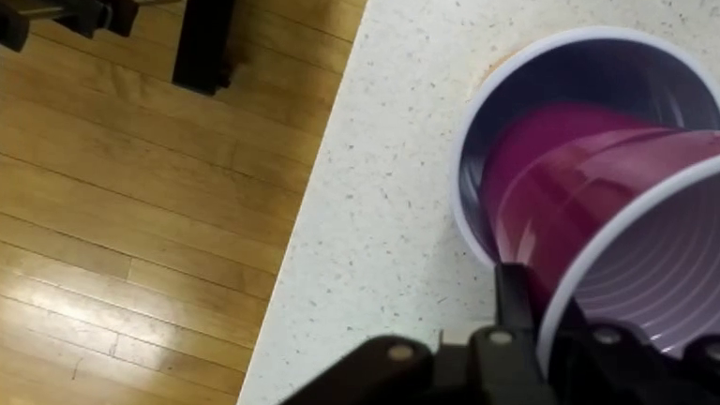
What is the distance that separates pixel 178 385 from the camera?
135.4 centimetres

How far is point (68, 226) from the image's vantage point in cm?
126.6

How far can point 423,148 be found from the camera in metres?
0.348

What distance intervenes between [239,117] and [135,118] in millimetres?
177

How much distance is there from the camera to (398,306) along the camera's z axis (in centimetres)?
37.4

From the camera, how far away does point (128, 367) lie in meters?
1.346

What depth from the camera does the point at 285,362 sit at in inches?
15.33

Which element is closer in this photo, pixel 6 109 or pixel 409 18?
pixel 409 18

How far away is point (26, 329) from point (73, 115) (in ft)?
1.427

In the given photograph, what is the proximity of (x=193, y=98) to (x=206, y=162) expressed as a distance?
11.0 cm

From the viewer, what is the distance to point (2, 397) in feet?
4.525

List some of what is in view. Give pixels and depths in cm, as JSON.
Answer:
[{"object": "magenta cup", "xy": [598, 178], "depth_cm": 15.4}]

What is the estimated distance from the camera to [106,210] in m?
1.251

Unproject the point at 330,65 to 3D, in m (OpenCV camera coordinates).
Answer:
(-0.047, -0.224, 1.147)

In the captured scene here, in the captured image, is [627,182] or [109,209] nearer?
[627,182]

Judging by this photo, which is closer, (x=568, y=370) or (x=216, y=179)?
(x=568, y=370)

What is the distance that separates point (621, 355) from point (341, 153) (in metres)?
0.246

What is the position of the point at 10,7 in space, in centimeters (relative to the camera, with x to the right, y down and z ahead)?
(-16.8, -9.4, 34.9)
